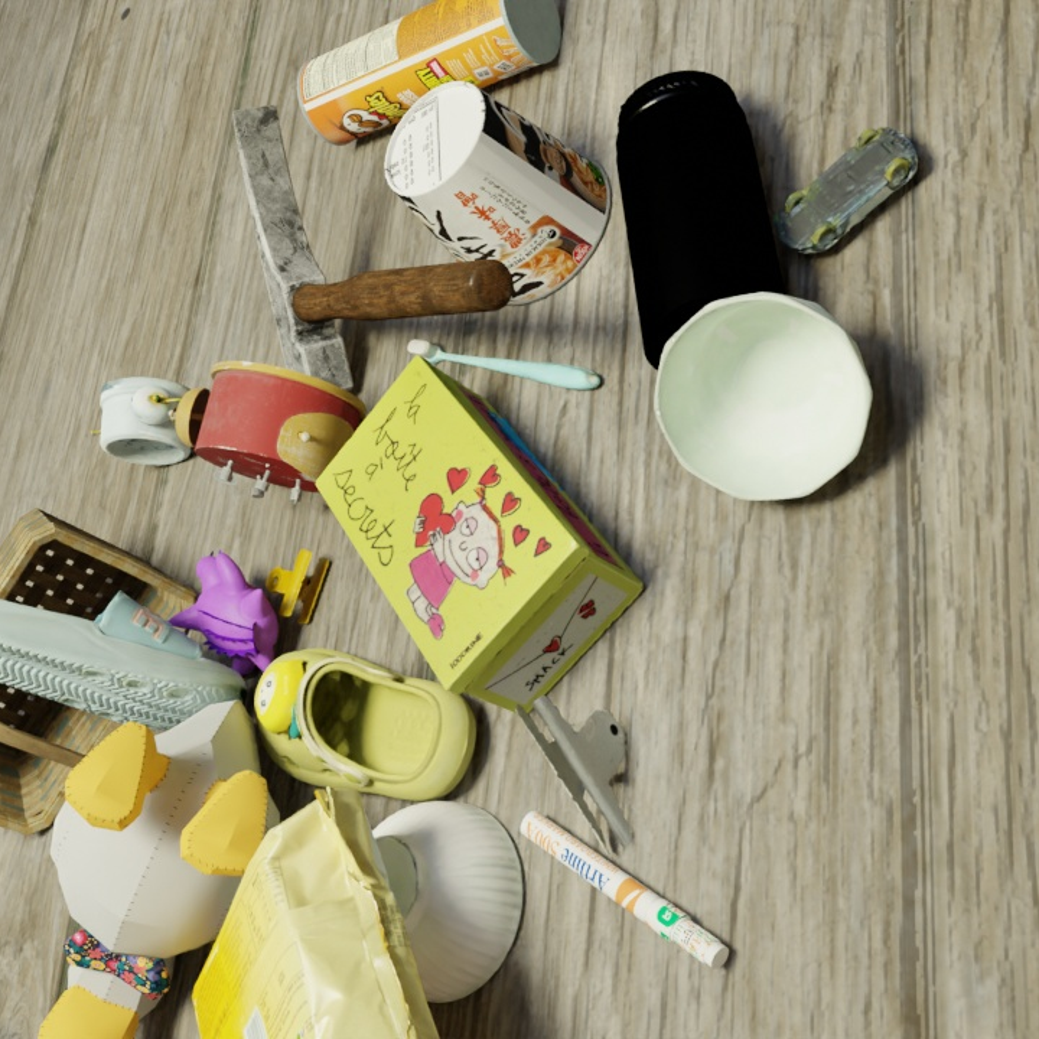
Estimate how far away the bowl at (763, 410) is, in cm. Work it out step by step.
Endpoints: (653, 396), (872, 396)
Actual size ~ 12.2 cm
Apparent size = 872 - 653 = 219 px
Focal length ~ 1320 px
Depth = focal length * actual size / apparent size = 1320 * 12.2 / 219 = 73.5 cm
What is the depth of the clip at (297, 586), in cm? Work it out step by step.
Endpoints: (307, 549), (282, 618)
Actual size ~ 5.4 cm
Apparent size = sqrt((307 - 282)**2 + (618 - 549)**2) = 73 px
Depth = focal length * actual size / apparent size = 1320 * 5.4 / 73 = 97.6 cm
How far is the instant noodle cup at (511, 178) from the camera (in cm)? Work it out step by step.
Endpoints: (409, 109), (587, 262)
Actual size ~ 16.3 cm
Apparent size = sqrt((587 - 409)**2 + (262 - 109)**2) = 235 px
Depth = focal length * actual size / apparent size = 1320 * 16.3 / 235 = 91.6 cm
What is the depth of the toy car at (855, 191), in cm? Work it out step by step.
Endpoints: (785, 244), (908, 137)
Actual size ~ 9.7 cm
Apparent size = sqrt((908 - 785)**2 + (244 - 137)**2) = 163 px
Depth = focal length * actual size / apparent size = 1320 * 9.7 / 163 = 78.6 cm
